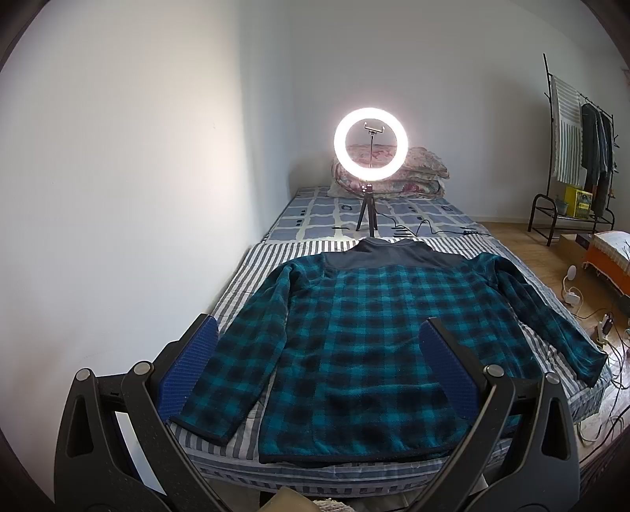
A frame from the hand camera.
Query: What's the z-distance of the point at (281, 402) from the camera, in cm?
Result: about 31.3 cm
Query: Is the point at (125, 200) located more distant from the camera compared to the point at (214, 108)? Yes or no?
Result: no
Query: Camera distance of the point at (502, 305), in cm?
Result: about 44.8 cm
